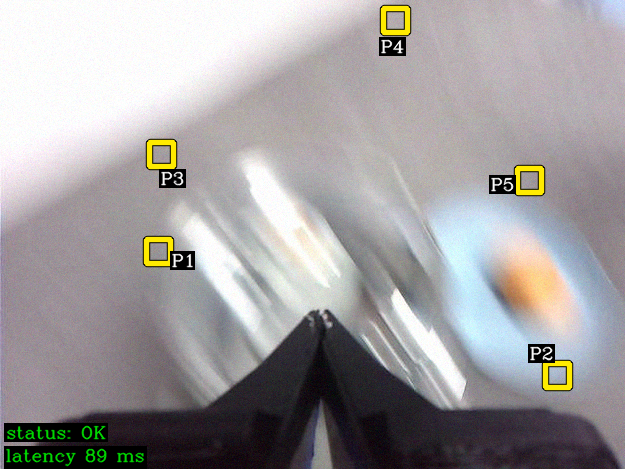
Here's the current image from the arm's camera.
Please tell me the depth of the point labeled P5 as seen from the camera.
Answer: 24.6in.
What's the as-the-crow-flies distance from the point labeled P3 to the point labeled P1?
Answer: 8.1in.
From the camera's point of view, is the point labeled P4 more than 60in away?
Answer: Nope.
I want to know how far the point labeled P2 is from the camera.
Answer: 17.6in.
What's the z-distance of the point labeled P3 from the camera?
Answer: 29.4in.
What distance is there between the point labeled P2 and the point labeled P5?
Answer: 11.3in.
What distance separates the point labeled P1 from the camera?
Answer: 24.3in.
